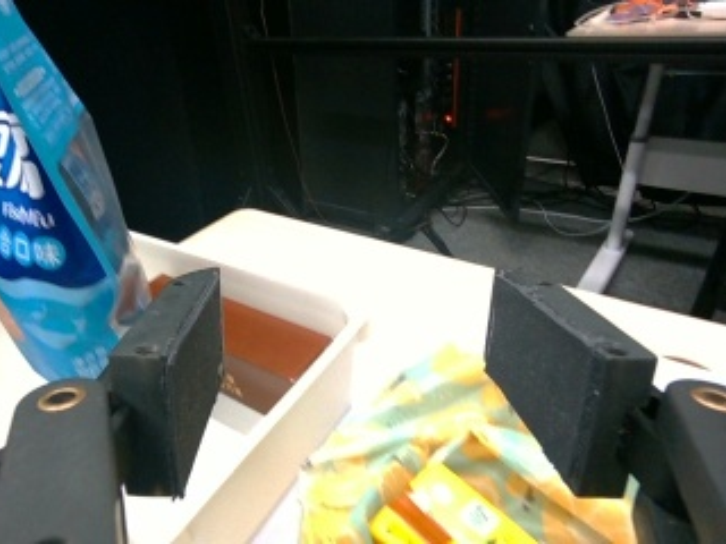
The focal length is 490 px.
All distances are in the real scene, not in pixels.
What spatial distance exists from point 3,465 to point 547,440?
0.256 feet

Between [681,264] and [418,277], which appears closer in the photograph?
[418,277]

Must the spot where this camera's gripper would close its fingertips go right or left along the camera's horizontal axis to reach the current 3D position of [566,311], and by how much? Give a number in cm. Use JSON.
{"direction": "right", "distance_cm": 3.5}

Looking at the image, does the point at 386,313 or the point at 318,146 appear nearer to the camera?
the point at 386,313

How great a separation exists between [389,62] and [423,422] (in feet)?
4.61

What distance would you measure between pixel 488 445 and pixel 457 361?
0.04 meters

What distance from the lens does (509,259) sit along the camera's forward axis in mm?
1705

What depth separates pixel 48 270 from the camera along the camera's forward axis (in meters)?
0.23

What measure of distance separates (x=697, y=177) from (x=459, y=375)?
153.8 cm

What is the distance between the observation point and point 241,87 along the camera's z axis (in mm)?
1403

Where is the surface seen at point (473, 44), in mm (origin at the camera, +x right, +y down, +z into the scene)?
(219, -459, 1015)

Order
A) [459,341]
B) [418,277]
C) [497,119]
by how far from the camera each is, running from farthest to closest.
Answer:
1. [497,119]
2. [418,277]
3. [459,341]

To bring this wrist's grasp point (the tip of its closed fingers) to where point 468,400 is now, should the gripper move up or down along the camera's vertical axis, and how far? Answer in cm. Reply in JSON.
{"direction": "down", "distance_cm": 5.4}

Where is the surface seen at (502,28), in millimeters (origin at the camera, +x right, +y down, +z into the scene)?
(451, -797, 1654)

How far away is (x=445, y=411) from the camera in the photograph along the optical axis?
0.788 feet

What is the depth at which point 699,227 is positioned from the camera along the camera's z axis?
1782mm

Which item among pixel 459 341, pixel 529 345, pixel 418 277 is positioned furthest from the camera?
pixel 418 277

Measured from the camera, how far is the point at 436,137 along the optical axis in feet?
6.58

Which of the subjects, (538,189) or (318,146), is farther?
(538,189)

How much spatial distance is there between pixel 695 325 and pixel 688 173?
1251 millimetres

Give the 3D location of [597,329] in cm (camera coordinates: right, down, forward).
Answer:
(3.5, 0.9, 7.9)

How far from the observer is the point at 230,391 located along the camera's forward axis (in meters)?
0.36

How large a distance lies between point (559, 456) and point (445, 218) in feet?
6.29

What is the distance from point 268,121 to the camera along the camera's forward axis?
1546 millimetres

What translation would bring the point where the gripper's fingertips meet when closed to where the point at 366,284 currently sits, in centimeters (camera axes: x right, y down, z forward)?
(0.5, 0.6, 39.3)

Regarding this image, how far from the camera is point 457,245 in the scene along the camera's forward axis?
179.1 cm

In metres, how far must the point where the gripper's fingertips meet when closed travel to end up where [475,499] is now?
0.11
